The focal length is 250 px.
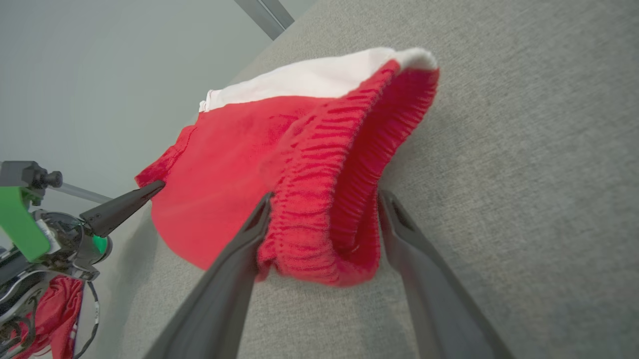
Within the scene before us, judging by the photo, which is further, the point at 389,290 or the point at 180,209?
the point at 180,209

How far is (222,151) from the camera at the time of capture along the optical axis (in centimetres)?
22.1

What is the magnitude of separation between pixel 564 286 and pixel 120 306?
0.374 metres

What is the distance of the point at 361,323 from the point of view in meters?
0.110

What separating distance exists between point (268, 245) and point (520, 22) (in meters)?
0.154

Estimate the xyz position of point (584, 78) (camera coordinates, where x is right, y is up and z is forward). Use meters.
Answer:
(0.104, 0.039, 0.091)

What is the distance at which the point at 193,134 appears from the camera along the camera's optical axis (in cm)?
28.0

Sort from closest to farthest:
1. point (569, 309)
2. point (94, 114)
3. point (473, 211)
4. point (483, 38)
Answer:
point (569, 309)
point (473, 211)
point (483, 38)
point (94, 114)

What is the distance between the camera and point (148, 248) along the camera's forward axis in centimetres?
26.9

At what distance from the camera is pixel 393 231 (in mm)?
82

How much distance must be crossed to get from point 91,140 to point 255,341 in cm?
91.9

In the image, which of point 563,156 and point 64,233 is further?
point 64,233

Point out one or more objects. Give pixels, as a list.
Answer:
- gathered elastic waistband (324, 164)

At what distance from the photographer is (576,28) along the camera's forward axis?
0.099 meters

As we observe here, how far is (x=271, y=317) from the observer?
0.453ft

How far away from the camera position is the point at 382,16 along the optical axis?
18.1cm

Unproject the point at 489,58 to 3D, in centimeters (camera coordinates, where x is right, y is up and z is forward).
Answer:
(8.2, 5.8, 11.8)

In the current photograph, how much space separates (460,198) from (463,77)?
64 mm
